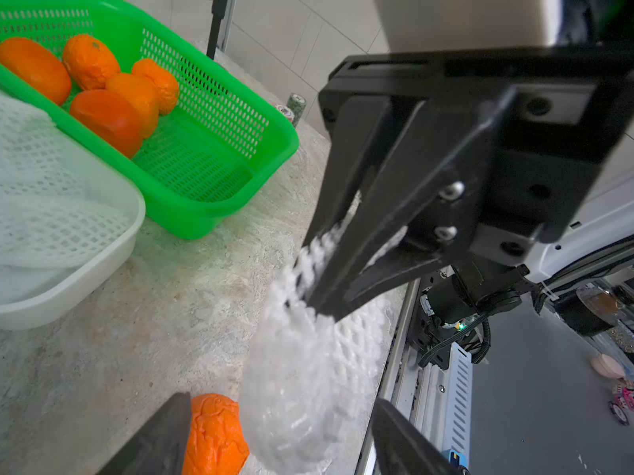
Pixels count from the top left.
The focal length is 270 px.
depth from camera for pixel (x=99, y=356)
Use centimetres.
Pixel (x=99, y=356) sits about 20.9 centimetres away.

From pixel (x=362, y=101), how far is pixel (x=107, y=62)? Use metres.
I get 0.435 metres.

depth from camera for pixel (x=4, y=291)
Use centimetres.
Approximately 19.6 centimetres.

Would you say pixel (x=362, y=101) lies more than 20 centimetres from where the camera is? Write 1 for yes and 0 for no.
0

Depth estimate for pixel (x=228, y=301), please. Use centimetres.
I'd estimate 30.3 centimetres.

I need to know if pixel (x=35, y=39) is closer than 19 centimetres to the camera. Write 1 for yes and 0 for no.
0

